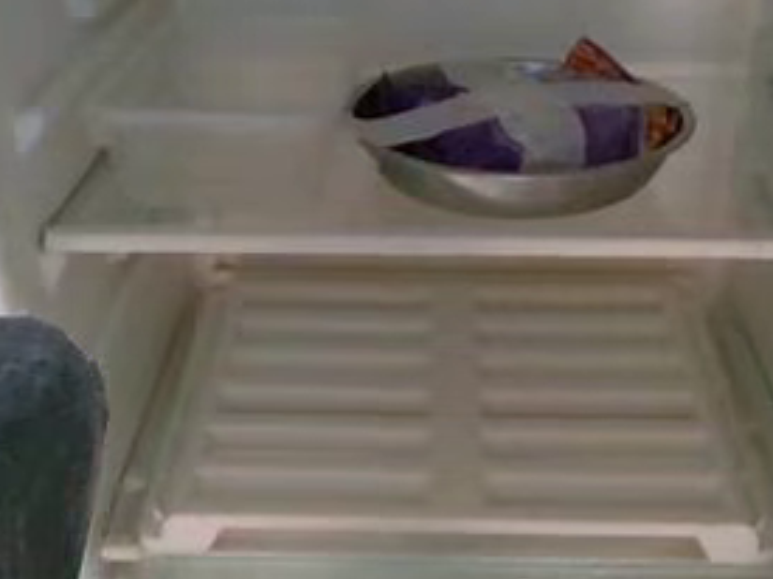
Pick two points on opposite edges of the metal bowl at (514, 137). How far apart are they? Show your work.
Physical size ≈ 14.4 cm
Edges: (375, 158), (689, 111)
Size in pixels = √((689 - 375)² + (158 - 111)²) = 317 px
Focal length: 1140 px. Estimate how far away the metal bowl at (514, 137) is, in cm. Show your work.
Depth = focal length · physical size / size in pixels = 1140 · 14.4 / 317 = 51.8 cm
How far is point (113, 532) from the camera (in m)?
0.58
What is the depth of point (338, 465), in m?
0.60
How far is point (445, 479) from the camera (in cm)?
59.2
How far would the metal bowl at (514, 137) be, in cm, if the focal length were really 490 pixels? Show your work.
Depth = focal length · physical size / size in pixels = 490 · 14.4 / 317 = 22.3 cm
